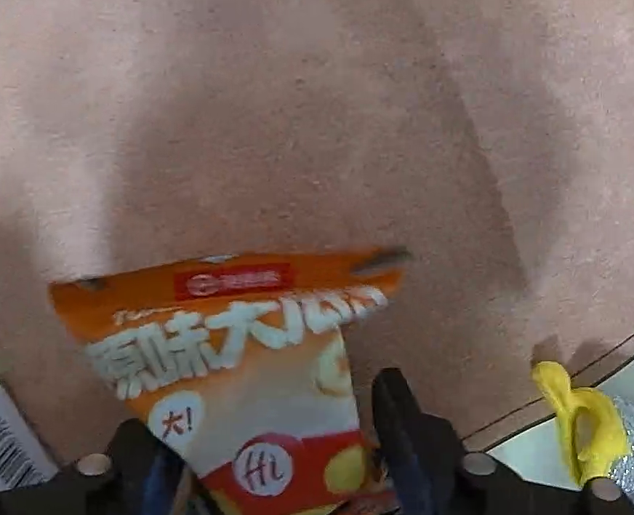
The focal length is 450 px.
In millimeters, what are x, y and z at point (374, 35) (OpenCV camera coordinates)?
(17, -63, 115)

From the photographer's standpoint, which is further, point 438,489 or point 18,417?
point 18,417

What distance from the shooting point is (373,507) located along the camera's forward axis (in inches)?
3.99

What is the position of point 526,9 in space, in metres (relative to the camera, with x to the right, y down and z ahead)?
(0.068, -0.078, 0.115)

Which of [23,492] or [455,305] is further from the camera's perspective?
[455,305]

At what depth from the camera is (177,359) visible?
81mm

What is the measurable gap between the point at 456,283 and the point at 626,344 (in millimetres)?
87

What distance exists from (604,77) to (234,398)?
152 mm

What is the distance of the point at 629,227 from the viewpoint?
134 millimetres

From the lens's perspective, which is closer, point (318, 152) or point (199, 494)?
point (199, 494)

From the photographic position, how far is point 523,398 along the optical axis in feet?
0.474

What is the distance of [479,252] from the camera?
0.429 feet

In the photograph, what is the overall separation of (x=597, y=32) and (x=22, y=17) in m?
0.191

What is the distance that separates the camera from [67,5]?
0.341 ft

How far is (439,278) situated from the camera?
131mm

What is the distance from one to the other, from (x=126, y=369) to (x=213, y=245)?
0.053 metres

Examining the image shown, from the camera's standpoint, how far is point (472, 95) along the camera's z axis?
0.120 m
